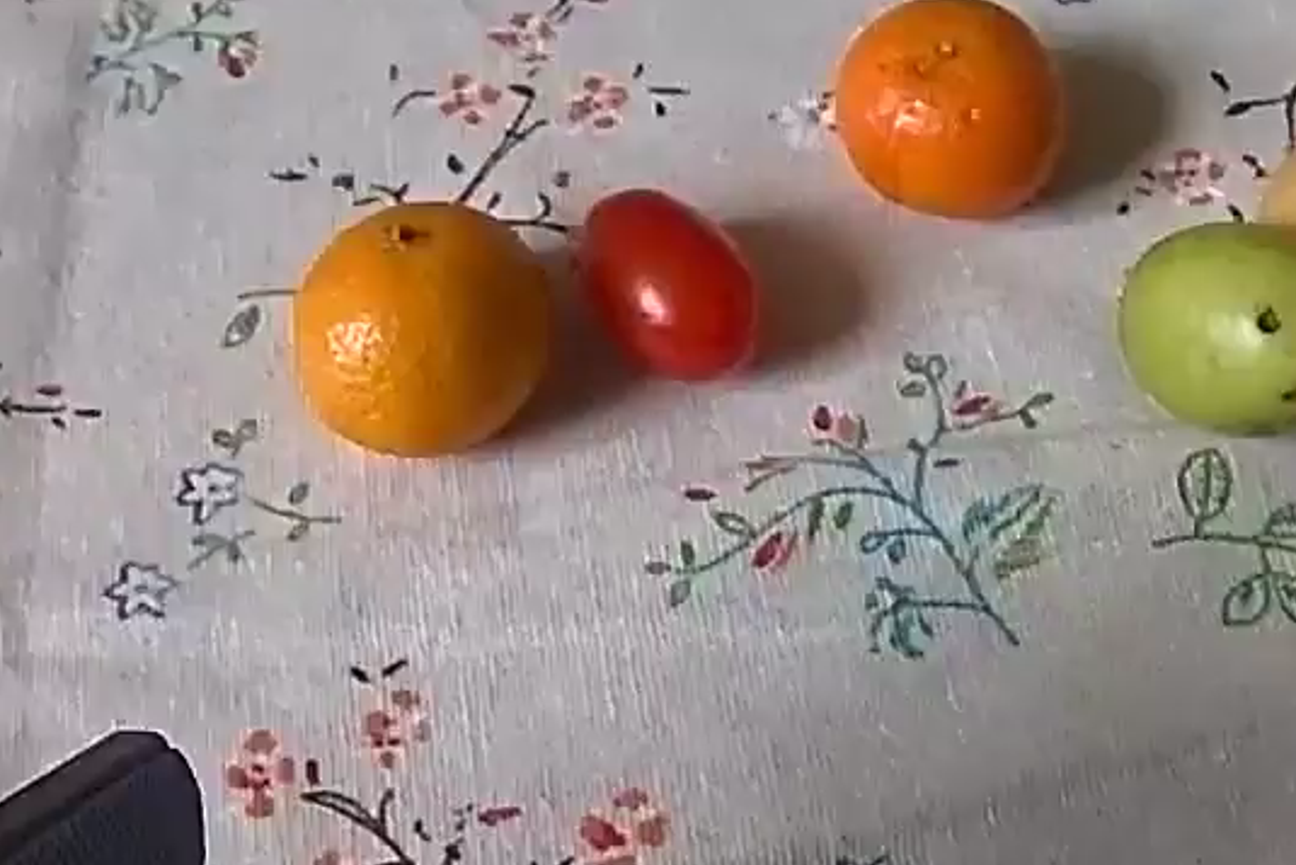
**What is the distance between the camera and the tomato at pixel (672, 291)? Use cm. Return JSON.**
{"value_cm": 23.8}

**Tell me how wide the tomato at pixel (672, 291) is. Use cm. Return JSON.**
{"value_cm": 2.0}

**What size is the tomato at pixel (672, 291) along its longest edge? Use cm. Return JSON.**
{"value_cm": 2.9}

